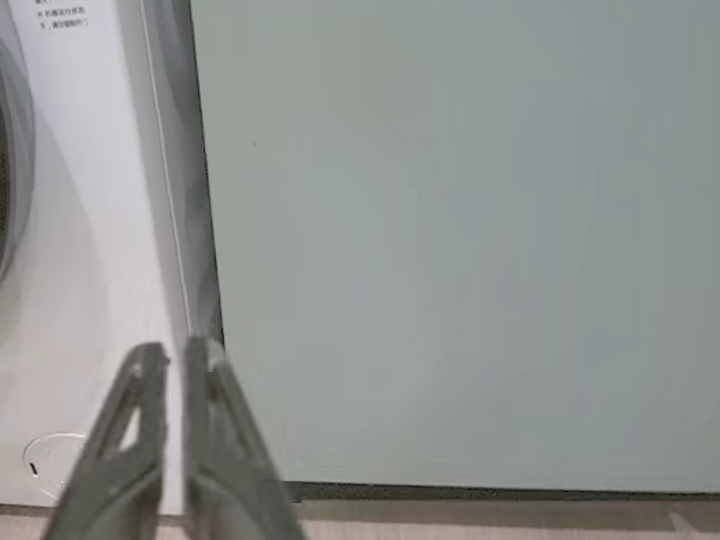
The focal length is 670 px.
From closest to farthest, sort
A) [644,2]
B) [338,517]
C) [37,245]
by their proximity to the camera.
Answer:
[644,2], [37,245], [338,517]

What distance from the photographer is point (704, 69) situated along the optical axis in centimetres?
42.2

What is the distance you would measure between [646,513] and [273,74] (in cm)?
57.9

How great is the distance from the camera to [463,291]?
0.50m

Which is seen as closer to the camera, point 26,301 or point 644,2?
point 644,2

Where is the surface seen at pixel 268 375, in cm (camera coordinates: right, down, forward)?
(-7.1, 8.5, 53.0)

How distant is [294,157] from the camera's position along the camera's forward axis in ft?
1.39

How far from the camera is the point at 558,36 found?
1.314ft

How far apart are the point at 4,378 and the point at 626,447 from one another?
508 mm

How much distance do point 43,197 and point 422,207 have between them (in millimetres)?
250

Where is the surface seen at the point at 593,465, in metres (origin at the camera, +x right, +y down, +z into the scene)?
(0.184, 0.161, 0.618)

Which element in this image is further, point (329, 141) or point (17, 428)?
point (17, 428)

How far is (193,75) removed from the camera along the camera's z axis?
15.97 inches

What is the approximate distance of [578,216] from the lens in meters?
0.47

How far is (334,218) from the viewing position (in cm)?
45.2

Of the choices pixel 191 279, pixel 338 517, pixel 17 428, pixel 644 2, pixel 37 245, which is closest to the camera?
pixel 644 2

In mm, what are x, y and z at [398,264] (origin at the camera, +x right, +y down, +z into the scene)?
(24, -3, 478)

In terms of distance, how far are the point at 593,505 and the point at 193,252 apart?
0.49 metres

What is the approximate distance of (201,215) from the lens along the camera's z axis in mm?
470

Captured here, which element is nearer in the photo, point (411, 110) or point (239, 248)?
point (411, 110)

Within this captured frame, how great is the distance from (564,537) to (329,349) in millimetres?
331

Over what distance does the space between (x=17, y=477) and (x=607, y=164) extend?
0.56m

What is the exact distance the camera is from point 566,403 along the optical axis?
0.57 meters
